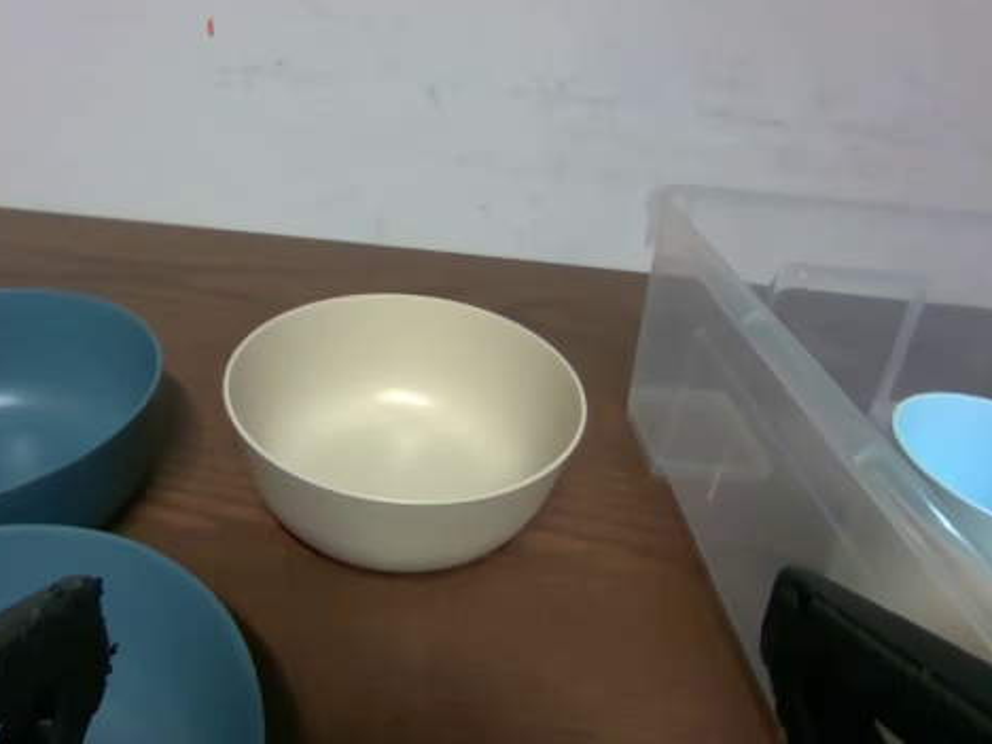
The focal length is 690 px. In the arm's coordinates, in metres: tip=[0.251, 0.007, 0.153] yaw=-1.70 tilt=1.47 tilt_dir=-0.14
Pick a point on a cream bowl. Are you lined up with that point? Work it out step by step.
Cream bowl: at (405, 403)
Where the gripper would land if it went straight down: below the picture
Offset right in the picture: about 0.008 m
Offset up in the picture: about 0.256 m
Picture right, in the arm's axes = (cos(yaw), sin(yaw)) = (cos(-1.70), sin(-1.70)) = (-0.129, -0.992)
Picture up, in the arm's axes = (-sin(yaw), cos(yaw)) = (0.992, -0.129)
Move = offset right * picture right + offset up * picture up = 0.008 * (-0.129, -0.992) + 0.256 * (0.992, -0.129) = (0.253, -0.041) m
Target = tip + move = (0.251, 0.007) + (0.253, -0.041) = (0.504, -0.034) m
Distance to move = sqrt(0.253^2 + (-0.041)^2) = 0.256 m
Lined up (within 0.02 m)? 0.256 >= 0.02, so no
